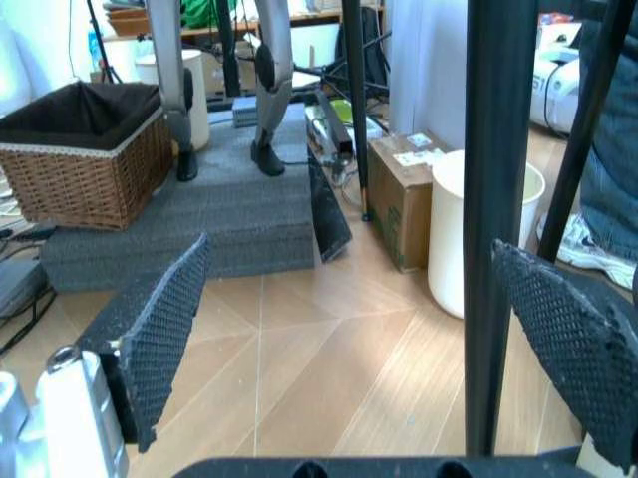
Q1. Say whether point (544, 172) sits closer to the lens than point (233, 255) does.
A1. nope

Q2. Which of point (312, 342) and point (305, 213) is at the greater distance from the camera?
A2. point (305, 213)

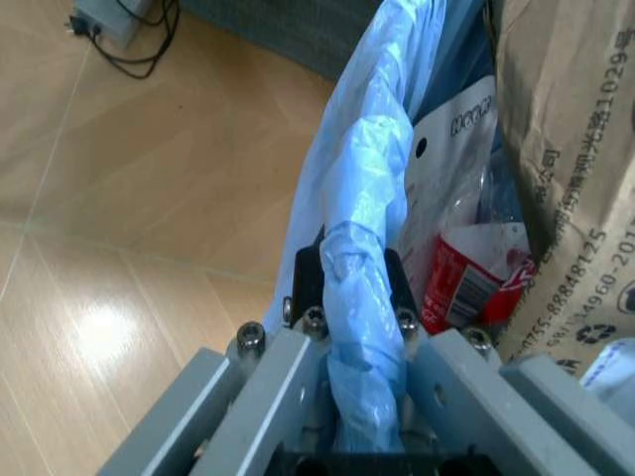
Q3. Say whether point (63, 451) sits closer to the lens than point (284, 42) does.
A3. yep

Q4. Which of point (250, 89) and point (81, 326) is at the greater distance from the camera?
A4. point (250, 89)

